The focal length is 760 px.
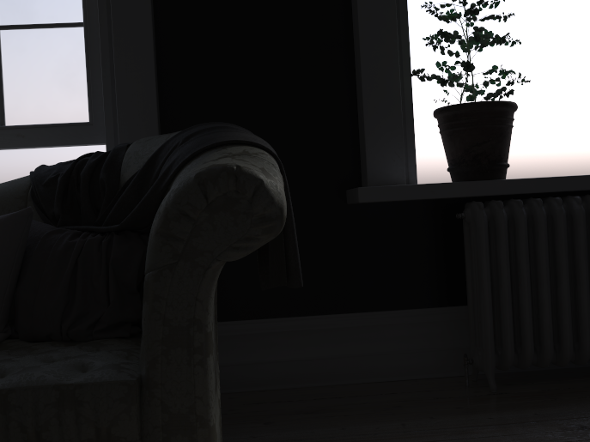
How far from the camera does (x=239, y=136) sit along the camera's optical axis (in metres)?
2.30

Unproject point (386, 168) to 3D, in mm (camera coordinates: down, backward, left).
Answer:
(-239, -3496, -415)

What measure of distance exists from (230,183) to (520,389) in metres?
2.01

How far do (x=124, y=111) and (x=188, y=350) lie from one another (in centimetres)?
177

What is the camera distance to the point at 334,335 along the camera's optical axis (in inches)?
141

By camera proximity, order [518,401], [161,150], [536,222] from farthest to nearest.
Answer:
[536,222] → [518,401] → [161,150]

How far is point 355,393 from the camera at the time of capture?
3.39 m

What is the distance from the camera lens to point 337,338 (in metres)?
3.59

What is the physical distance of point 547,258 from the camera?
332cm

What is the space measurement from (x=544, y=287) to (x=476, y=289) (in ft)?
0.93

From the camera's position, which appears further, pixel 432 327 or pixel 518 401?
pixel 432 327

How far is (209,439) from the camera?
190cm

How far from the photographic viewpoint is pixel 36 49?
3.44 meters

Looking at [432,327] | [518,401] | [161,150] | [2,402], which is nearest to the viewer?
[2,402]

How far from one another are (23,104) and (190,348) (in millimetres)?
2025

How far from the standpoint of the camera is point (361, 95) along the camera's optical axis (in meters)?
3.52

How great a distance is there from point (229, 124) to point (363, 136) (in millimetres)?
1087

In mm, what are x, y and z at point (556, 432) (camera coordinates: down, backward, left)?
(734, -2677, -906)

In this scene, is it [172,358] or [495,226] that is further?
[495,226]

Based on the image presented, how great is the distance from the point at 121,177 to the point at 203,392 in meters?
1.07

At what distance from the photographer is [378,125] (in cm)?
349

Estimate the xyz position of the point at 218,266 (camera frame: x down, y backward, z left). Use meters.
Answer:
(0.11, -1.89, 0.19)

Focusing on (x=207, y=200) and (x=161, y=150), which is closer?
(x=207, y=200)
